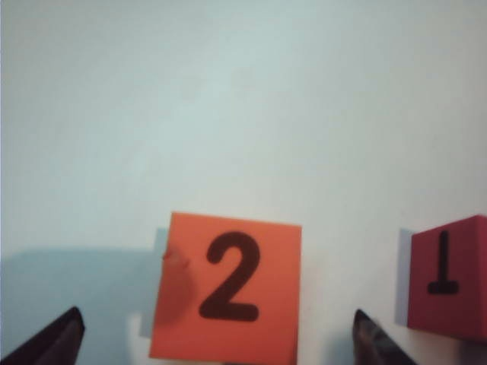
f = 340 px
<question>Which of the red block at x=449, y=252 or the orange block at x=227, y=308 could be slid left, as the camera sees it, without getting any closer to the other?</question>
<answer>The orange block.</answer>
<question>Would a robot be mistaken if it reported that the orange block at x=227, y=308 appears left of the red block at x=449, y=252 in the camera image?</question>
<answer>No.</answer>
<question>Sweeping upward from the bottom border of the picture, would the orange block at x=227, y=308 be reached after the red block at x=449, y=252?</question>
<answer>No.</answer>
